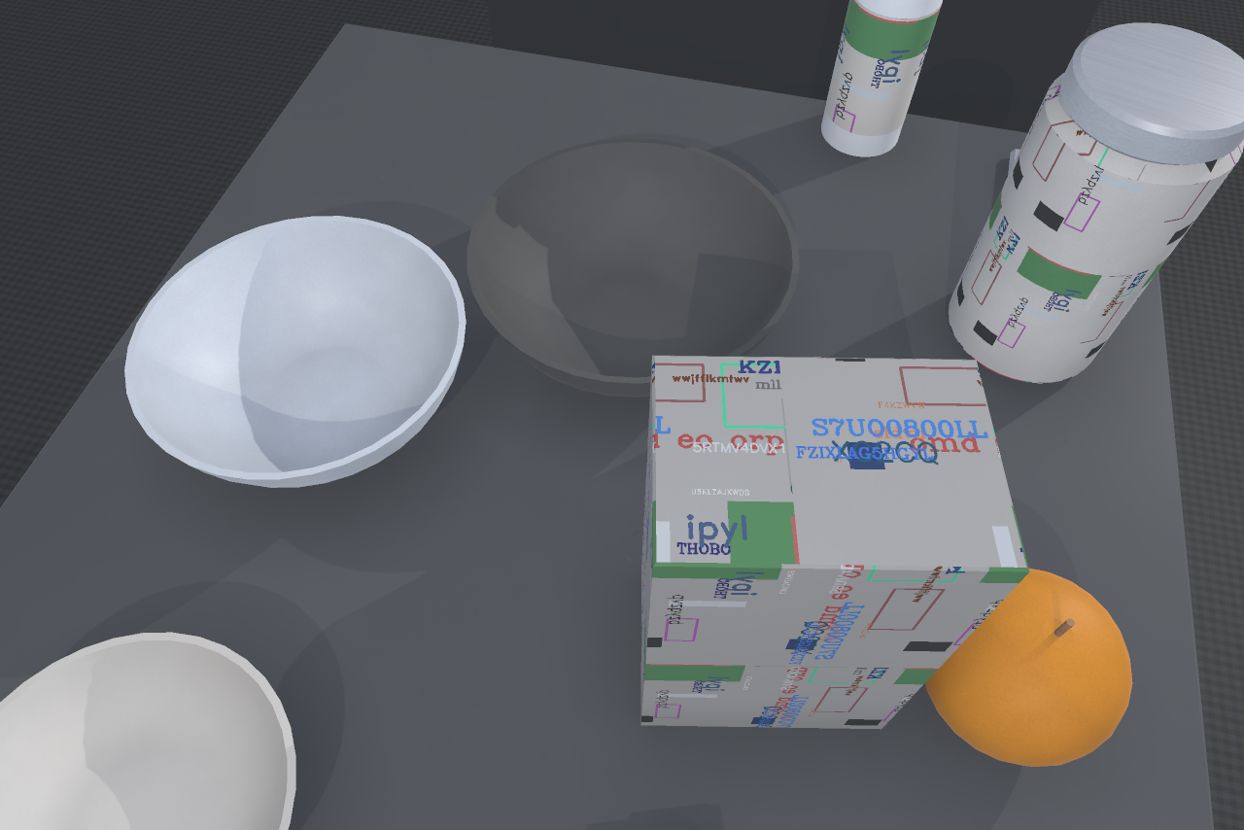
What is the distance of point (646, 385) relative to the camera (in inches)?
14.59

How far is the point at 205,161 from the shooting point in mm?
1686

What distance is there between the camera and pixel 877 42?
18.12 inches

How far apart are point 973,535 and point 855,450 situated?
3.5 centimetres

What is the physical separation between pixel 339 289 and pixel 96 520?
0.486 feet

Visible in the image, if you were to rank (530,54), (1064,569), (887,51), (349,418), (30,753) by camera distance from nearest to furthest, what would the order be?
(30,753) → (1064,569) → (349,418) → (887,51) → (530,54)

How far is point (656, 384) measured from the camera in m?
0.248

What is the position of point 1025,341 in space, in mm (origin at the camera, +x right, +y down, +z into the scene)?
(181, -33, 404)

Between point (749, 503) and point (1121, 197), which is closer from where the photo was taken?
point (749, 503)

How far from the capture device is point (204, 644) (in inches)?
12.99

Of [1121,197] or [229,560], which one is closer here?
[1121,197]

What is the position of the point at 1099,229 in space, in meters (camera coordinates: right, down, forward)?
(0.183, -0.071, 0.345)

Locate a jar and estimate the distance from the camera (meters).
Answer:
(1099,197), 0.335 meters

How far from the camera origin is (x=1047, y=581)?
0.313m

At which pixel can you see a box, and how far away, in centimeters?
(815, 536), 22.2 centimeters

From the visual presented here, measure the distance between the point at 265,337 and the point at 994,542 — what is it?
344 millimetres

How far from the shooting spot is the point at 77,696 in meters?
0.331

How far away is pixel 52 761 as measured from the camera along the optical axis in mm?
327

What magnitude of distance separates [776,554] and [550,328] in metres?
0.246
